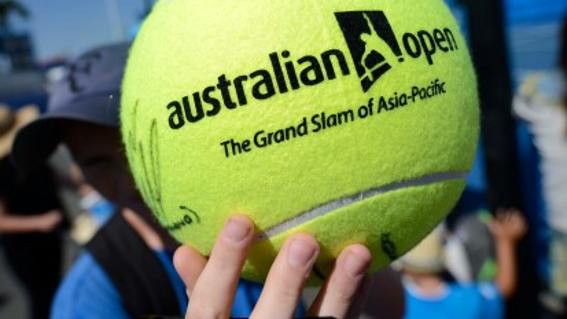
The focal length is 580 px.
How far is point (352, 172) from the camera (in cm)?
34.7
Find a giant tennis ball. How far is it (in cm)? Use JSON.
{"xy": [299, 99], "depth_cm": 34.0}
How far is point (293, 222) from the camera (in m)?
0.358
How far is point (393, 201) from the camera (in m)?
0.366
